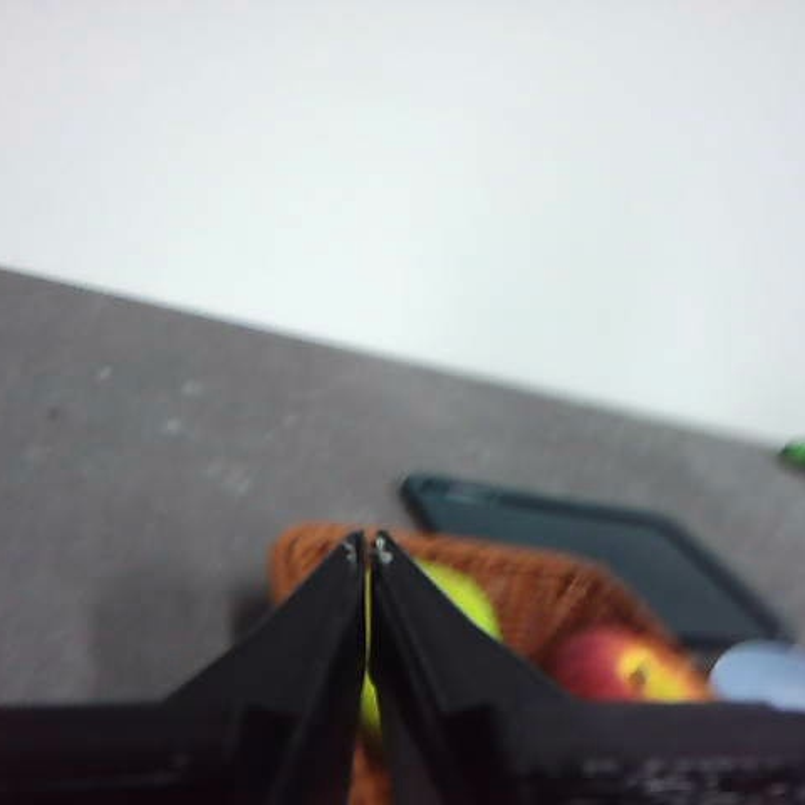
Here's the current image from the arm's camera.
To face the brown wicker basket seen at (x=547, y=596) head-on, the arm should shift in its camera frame down.
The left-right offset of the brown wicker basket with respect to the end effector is 9.3 centimeters to the right.
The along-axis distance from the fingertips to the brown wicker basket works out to 22.1 centimeters.
